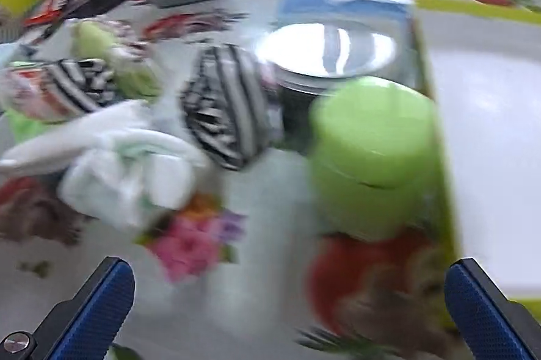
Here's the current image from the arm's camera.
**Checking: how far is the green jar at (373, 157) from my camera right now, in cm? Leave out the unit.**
13.7

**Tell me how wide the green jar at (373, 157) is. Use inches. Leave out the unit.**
2.2

